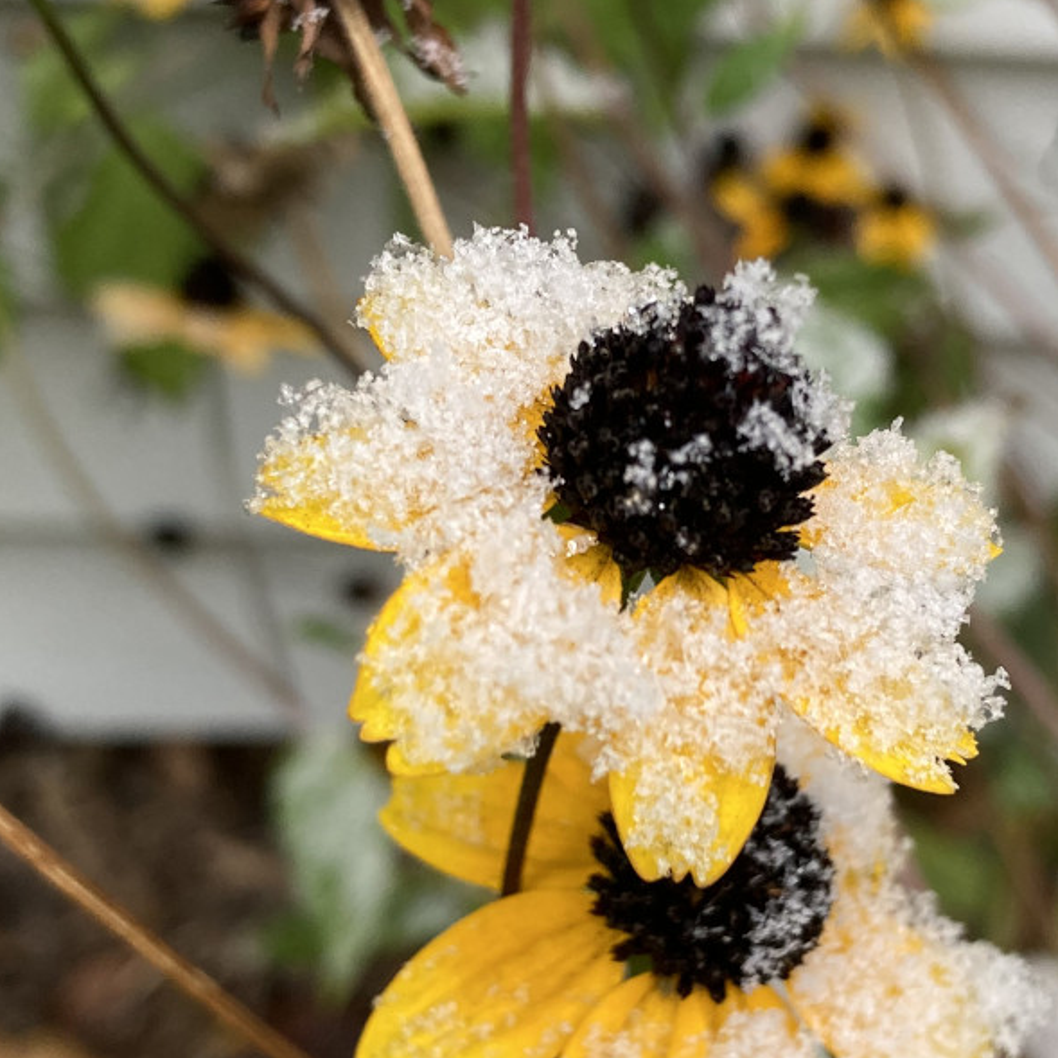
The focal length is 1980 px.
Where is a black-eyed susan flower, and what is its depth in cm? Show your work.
Location: (633, 536)
Endpoints: (317, 387), (979, 722)
Size in pixels = sqrt((979 - 317)^2 + (722 - 387)^2) = 742 px
Actual size: about 4.0 cm
Depth = focal length * actual size / size in pixels = 1980 * 4.0 / 742 = 10.7 cm
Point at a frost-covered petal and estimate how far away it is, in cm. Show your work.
Location: (696, 735)
Endpoints: (687, 875), (699, 573)
Size in pixels = sqrt((699 - 687)^2 + (875 - 573)^2) = 302 px
Actual size: about 1.6 cm
Depth = focal length * actual size / size in pixels = 1980 * 1.6 / 302 = 10.5 cm
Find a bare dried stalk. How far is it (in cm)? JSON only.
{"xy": [266, 1033], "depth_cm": 14.3}
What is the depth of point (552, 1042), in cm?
12.6
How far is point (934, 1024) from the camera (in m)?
0.13
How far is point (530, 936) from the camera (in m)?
0.13
